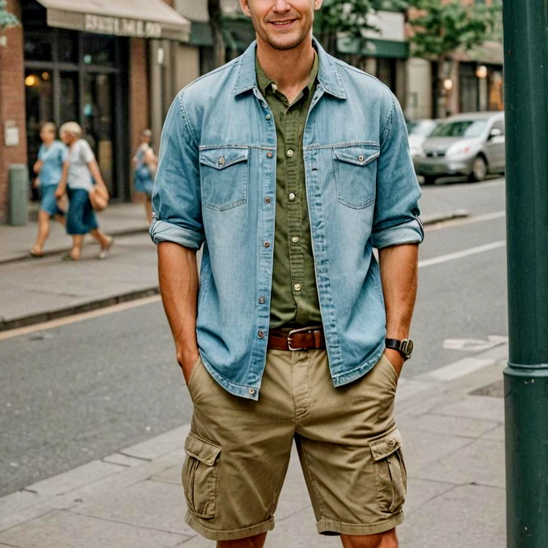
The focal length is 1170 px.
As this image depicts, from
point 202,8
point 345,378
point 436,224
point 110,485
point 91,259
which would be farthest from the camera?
point 202,8

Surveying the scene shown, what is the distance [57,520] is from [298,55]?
2.59 meters

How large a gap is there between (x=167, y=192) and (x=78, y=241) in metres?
11.9

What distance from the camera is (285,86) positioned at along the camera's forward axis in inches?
122

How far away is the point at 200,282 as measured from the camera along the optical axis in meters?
3.13

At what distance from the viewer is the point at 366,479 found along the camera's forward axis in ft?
9.80

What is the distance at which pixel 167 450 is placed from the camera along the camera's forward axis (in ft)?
20.0

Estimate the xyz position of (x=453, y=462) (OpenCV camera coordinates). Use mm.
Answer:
(826, 869, 5399)

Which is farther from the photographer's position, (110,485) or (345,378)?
(110,485)

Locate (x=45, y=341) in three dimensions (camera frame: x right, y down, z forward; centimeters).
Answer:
(-189, 56, 968)

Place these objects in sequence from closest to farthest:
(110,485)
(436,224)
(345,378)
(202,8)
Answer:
(345,378), (110,485), (436,224), (202,8)

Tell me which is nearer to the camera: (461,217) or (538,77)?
(538,77)

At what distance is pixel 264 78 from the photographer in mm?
3075

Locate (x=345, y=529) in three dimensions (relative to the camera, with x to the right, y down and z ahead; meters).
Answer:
(0.18, 0.65, 2.99)

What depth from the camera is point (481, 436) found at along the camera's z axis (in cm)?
586

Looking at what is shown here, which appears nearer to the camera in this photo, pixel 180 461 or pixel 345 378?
pixel 345 378

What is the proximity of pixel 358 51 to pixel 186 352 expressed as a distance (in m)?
26.7

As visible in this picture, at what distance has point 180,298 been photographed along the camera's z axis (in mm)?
3047

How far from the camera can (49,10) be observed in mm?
19073

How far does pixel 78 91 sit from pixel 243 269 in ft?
64.3

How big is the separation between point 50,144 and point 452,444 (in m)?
11.0

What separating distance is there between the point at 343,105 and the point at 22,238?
48.8 feet

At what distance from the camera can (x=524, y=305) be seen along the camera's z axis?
3167 mm
